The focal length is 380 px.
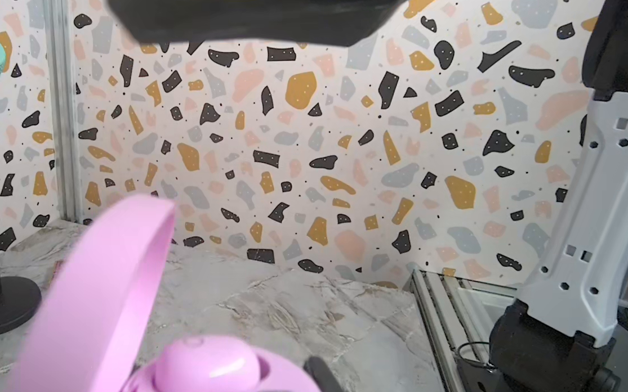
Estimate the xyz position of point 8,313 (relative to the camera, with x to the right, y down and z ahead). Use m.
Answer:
(-0.412, 0.152, 0.438)

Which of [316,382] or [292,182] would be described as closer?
[316,382]

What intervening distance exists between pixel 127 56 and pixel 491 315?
769 millimetres

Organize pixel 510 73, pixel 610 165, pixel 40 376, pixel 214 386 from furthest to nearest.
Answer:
1. pixel 510 73
2. pixel 610 165
3. pixel 214 386
4. pixel 40 376

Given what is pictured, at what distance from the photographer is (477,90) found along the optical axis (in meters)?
0.694

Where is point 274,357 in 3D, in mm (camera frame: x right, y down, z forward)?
(-10, 33, 86)

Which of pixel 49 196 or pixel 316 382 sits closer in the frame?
pixel 316 382

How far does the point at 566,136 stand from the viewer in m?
0.709

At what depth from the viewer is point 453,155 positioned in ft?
2.391

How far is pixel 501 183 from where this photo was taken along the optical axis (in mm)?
741

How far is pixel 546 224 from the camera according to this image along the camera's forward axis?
29.83 inches

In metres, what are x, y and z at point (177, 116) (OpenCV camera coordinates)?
(-0.276, -0.148, 0.712)

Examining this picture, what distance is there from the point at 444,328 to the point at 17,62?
0.828 metres

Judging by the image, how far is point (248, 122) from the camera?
0.715m

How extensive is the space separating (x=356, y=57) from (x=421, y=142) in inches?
7.09

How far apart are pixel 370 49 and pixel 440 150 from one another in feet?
0.669

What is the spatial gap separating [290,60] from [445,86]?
26.0 centimetres

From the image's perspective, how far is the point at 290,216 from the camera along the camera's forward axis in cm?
76.7

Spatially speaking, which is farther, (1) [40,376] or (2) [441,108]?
(2) [441,108]

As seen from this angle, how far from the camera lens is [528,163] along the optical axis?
727 millimetres

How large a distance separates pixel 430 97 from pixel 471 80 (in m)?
0.064

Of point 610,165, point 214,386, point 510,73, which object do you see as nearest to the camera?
point 214,386

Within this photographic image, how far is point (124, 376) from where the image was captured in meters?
0.067
